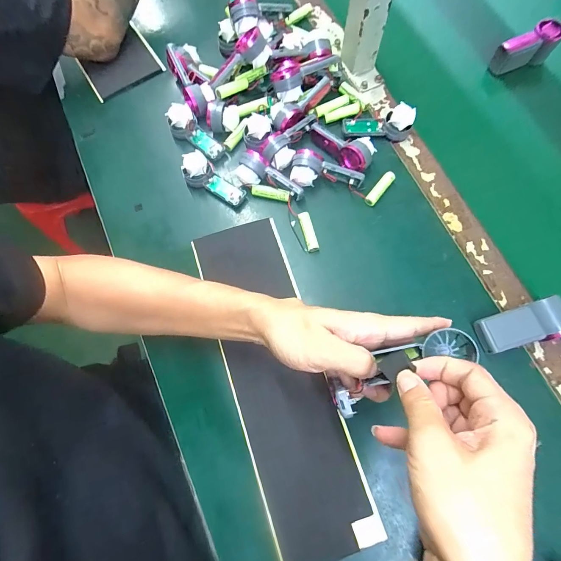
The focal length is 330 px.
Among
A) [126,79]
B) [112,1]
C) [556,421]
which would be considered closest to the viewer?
[556,421]

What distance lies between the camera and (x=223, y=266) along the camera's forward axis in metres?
0.432

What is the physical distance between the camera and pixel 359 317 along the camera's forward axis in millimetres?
272

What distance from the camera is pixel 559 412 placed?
0.365m

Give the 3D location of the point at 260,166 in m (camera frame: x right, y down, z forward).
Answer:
(-0.025, -0.144, 0.421)

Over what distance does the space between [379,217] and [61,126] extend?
22.13 inches

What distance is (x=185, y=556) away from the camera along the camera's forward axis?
0.334 meters

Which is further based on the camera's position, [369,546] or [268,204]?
[268,204]

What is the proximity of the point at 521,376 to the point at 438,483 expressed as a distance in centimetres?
26.2

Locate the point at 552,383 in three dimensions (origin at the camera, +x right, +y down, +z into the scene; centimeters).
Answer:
(30.2, 11.4, 36.8)

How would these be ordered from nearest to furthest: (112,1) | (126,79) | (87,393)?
(87,393) < (112,1) < (126,79)

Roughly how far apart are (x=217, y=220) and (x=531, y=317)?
14.89 inches

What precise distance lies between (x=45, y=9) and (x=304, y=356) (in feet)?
1.771

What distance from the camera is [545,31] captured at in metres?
0.469

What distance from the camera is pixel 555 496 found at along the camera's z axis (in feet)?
1.131

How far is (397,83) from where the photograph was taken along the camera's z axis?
0.545 metres

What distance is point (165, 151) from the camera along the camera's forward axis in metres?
0.467

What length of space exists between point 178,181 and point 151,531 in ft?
1.308

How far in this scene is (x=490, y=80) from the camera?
0.508m

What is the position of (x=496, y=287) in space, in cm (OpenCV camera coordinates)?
(26.0, 0.8, 39.9)

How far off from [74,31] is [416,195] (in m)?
0.511

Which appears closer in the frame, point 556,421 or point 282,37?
point 556,421

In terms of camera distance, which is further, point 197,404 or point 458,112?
point 458,112
